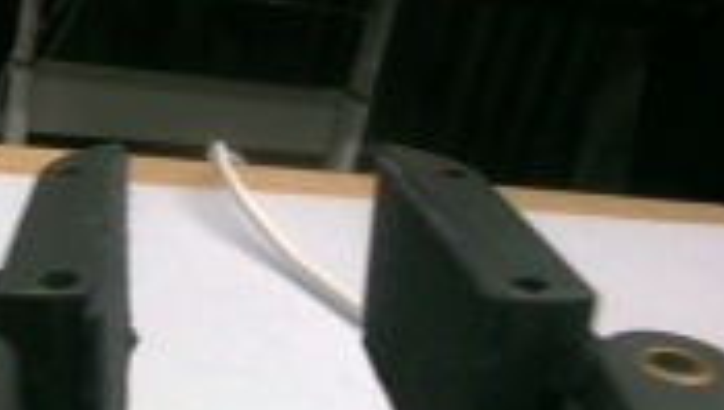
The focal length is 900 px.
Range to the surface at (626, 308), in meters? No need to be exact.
Roughly 0.51 m.
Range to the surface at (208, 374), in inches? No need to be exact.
The surface at (208, 374) sits about 13 in away.
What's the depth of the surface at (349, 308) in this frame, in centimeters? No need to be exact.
The surface at (349, 308) sits about 40 cm away.
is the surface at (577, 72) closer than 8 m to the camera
yes
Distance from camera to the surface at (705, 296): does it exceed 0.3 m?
yes
